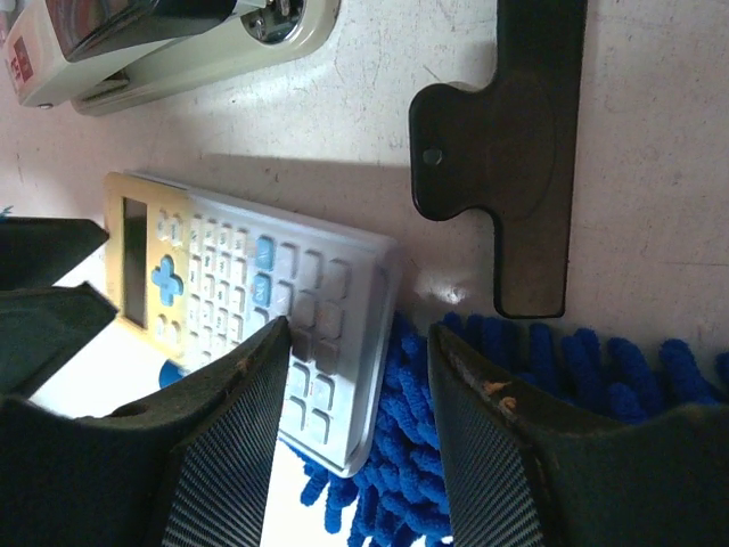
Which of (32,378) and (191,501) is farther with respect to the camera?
(32,378)

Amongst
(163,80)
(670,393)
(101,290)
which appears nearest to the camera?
(670,393)

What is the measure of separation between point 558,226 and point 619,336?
38mm

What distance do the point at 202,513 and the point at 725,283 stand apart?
0.432 feet

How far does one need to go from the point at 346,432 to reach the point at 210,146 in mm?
130

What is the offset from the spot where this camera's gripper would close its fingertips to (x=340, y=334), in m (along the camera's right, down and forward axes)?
(-0.006, 0.000, -0.010)

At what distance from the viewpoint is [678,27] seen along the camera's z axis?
10.4cm

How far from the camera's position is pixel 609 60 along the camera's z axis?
0.368 ft

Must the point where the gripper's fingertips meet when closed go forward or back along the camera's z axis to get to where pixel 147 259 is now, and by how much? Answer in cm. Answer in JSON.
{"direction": "forward", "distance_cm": 4.9}

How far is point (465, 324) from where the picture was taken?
15.4 centimetres

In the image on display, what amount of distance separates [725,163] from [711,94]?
0.055ft

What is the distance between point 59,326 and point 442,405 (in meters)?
0.114

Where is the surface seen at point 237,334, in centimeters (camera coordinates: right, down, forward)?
(-4.6, 2.1, 16.6)

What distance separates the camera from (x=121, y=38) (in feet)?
0.403

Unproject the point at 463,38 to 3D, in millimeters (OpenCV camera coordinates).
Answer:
(28, -68, 128)

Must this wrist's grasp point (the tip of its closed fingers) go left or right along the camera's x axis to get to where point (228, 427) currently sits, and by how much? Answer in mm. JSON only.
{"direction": "left", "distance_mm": 23}

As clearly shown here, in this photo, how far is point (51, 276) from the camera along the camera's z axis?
0.208m

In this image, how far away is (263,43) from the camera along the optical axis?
151 millimetres

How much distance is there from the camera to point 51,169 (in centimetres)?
26.0

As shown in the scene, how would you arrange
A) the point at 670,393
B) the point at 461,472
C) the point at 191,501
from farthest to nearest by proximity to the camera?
the point at 670,393 → the point at 461,472 → the point at 191,501

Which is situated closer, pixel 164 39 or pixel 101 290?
pixel 164 39

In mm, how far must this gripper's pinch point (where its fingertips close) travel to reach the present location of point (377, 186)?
50

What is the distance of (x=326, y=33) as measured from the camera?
14.6 cm

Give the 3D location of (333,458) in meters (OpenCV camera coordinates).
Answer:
(-0.010, 0.059, 0.147)

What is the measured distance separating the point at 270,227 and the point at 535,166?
84 mm

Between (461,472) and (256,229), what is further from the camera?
(256,229)

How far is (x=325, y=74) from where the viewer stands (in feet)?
0.502
